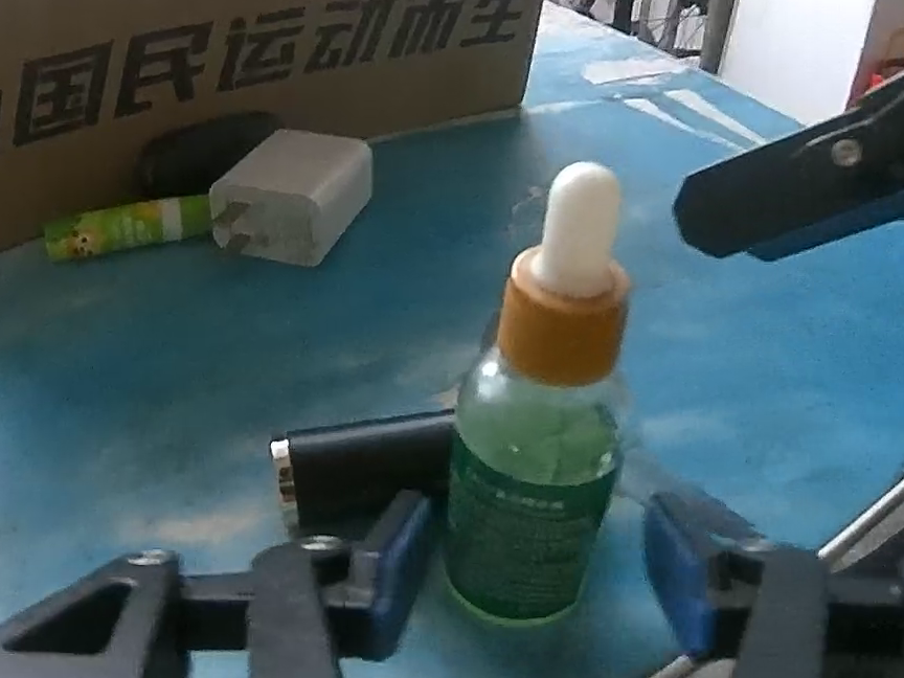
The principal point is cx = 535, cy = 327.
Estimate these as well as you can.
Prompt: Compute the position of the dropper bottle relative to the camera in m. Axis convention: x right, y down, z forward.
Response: (0.000, 0.014, 0.131)

